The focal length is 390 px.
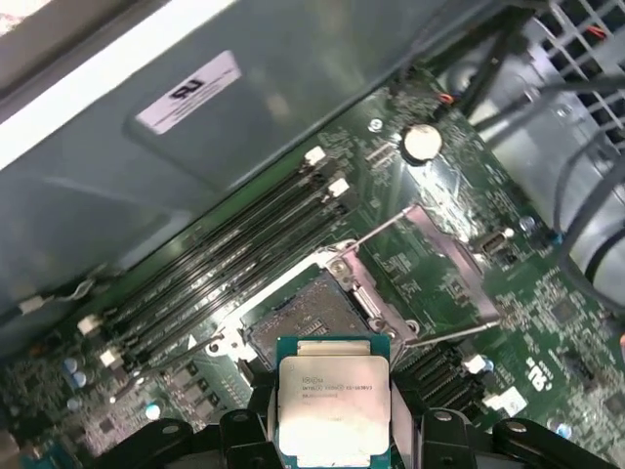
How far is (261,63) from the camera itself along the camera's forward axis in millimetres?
119

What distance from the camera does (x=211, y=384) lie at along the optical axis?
8.51 inches

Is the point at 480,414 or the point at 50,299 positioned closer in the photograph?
the point at 50,299

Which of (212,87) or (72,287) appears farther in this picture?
(72,287)

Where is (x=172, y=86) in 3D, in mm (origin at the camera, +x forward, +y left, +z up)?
(100, 36, 40)

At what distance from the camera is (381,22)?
151mm

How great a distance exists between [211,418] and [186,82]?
0.583ft

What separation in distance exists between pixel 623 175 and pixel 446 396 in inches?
5.30

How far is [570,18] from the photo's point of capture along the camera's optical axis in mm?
197

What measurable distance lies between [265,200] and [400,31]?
106 millimetres

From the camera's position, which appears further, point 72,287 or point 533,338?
point 533,338

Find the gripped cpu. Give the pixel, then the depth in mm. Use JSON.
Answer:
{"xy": [332, 405], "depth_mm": 149}

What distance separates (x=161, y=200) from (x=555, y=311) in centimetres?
21.5

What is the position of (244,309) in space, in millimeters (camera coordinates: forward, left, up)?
(216, 37, -38)

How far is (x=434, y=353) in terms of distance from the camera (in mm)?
210

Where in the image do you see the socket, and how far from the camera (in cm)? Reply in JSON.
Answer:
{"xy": [312, 317], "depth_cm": 21.3}

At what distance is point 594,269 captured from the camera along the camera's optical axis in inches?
8.63

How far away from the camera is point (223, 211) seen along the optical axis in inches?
8.59

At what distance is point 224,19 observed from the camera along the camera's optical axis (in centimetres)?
9.0
